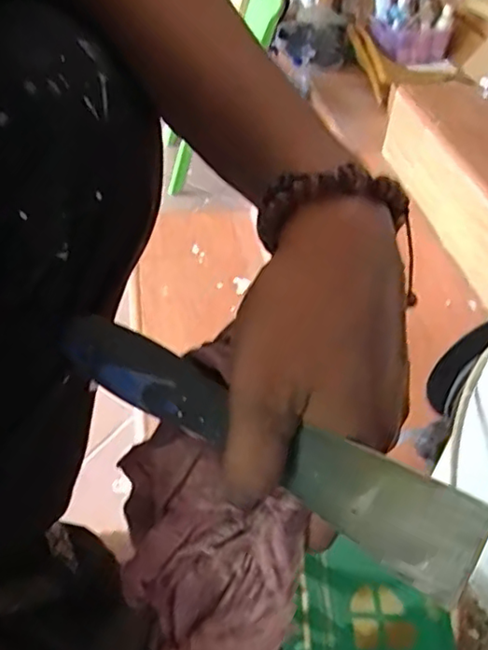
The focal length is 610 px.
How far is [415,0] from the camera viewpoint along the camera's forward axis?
2136mm

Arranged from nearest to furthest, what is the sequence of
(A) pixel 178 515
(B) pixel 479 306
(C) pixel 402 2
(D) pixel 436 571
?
(D) pixel 436 571, (A) pixel 178 515, (B) pixel 479 306, (C) pixel 402 2

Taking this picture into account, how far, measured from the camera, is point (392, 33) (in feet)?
6.500

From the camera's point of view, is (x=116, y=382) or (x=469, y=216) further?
(x=469, y=216)

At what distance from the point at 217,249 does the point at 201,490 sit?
1.225m

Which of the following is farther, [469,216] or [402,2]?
[402,2]

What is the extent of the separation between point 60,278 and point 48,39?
10.6 centimetres

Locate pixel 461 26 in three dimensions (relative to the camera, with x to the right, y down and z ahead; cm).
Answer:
(70.1, -96.5, 196.5)

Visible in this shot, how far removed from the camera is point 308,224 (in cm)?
22.9

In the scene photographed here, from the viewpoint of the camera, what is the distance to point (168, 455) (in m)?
0.272

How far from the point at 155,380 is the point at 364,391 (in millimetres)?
88

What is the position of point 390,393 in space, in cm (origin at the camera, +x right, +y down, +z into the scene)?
(5.6, 2.6, 23.6)

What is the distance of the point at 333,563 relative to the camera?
0.500 metres

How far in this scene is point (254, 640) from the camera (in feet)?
0.919

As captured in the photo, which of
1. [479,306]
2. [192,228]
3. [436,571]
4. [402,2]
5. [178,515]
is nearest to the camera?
[436,571]

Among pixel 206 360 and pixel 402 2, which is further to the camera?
pixel 402 2

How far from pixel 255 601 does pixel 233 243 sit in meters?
1.240

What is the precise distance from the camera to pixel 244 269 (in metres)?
1.442

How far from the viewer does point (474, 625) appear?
557 mm

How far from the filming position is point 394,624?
0.476 m

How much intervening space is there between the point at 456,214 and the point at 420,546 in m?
1.058

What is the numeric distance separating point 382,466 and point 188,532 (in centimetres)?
9.1

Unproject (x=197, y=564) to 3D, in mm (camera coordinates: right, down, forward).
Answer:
(-20, 103, 264)
